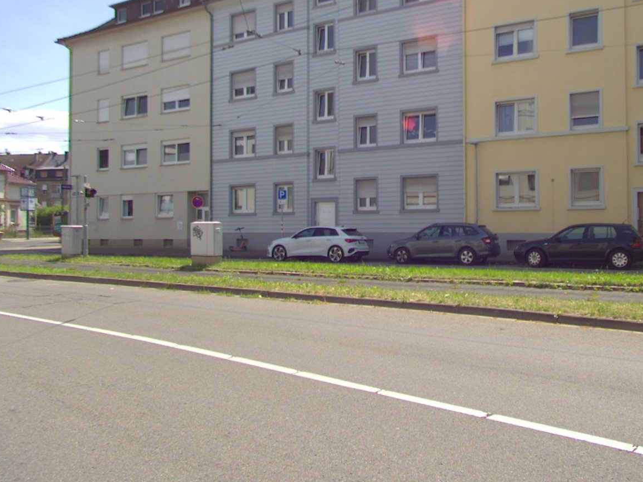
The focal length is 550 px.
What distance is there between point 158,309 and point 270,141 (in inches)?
764

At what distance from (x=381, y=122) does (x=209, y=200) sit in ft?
36.7

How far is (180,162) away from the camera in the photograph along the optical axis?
32634 millimetres

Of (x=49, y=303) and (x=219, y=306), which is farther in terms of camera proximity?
(x=49, y=303)

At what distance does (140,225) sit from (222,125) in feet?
27.5

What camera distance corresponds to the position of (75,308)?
1073 centimetres

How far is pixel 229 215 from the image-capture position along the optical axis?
30391mm

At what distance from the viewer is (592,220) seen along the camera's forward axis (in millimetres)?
20329

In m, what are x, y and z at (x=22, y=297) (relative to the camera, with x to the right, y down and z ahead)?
(-6.43, 1.17, 12.77)

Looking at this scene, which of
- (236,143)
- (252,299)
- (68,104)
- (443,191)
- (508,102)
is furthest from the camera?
(68,104)

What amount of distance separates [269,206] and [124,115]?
13.0 m

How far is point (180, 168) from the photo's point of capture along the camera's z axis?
32532mm

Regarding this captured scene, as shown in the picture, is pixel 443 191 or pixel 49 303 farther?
pixel 443 191

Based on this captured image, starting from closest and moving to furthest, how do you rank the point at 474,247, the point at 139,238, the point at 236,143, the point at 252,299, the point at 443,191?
the point at 252,299 → the point at 474,247 → the point at 443,191 → the point at 236,143 → the point at 139,238

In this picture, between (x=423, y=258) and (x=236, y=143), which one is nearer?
(x=423, y=258)

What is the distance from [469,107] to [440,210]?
14.8 ft

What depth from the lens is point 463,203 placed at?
2308 cm

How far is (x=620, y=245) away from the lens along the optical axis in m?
16.0

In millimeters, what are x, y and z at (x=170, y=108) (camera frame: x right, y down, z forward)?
(-9099, -7827, 34216)

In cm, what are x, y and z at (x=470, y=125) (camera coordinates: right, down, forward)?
(637, -477, 2290)

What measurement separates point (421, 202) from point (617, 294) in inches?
713

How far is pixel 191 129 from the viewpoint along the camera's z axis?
31906 millimetres

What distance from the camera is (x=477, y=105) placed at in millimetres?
22735
